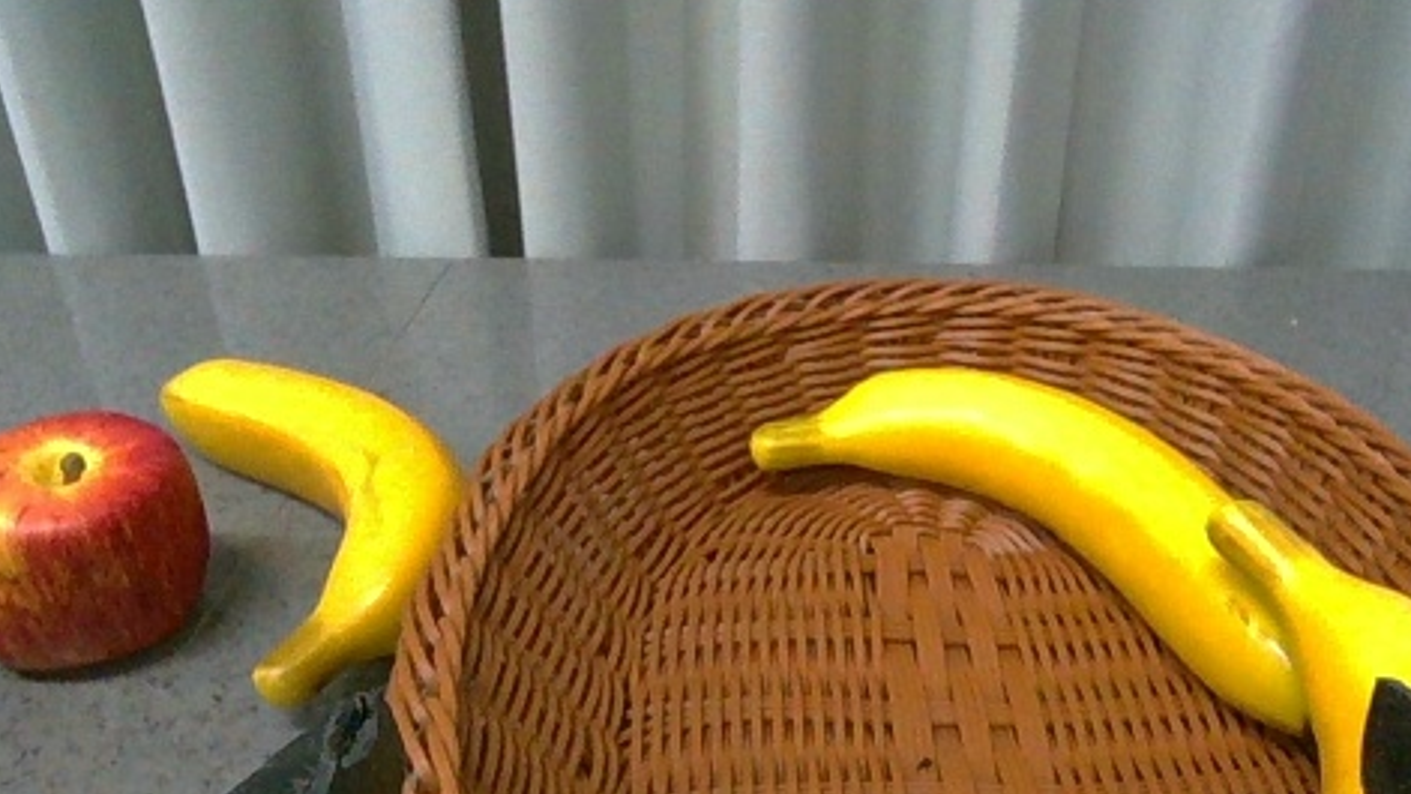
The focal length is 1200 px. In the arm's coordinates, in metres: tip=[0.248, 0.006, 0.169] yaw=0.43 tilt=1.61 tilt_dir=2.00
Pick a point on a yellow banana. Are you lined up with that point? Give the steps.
Yellow banana: pixel (301, 432)
Where the gripper would land, going straight down: below the picture
Offset right in the picture ≈ -0.158 m
Offset up in the picture ≈ 0.269 m
Picture right, in the arm's axes = (cos(yaw), sin(yaw)) = (cos(0.43), sin(0.43)) = (0.909, 0.417)
Picture up, in the arm's axes = (-sin(yaw), cos(yaw)) = (-0.417, 0.909)
Move = offset right * picture right + offset up * picture up = -0.158 * (0.909, 0.417) + 0.269 * (-0.417, 0.909) = (-0.256, 0.179) m
Goal = tip + move = (0.248, 0.006) + (-0.256, 0.179) = (-0.008, 0.185) m
Length of the move = sqrt((-0.256)^2 + 0.179^2) = 0.312 m
Lined up (within 0.02 m)? 0.312 >= 0.02, so no
